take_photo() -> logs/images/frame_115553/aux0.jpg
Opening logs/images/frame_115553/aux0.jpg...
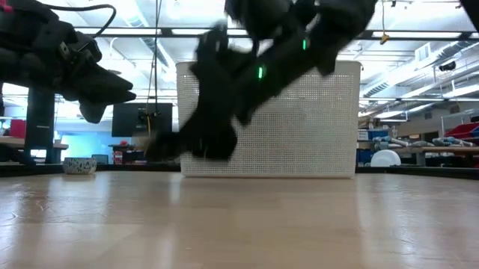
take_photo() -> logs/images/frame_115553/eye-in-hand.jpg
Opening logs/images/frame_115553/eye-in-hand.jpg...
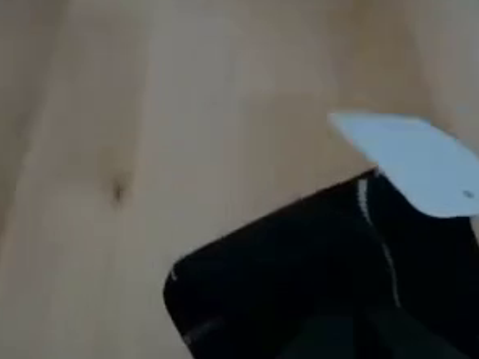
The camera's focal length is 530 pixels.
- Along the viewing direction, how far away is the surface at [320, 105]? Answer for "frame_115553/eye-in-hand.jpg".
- 8.5in
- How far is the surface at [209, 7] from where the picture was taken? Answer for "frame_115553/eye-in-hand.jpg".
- 10.4in
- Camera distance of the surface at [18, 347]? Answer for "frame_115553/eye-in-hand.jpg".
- 6.2in
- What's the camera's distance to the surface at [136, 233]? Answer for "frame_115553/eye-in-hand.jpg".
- 7.1in
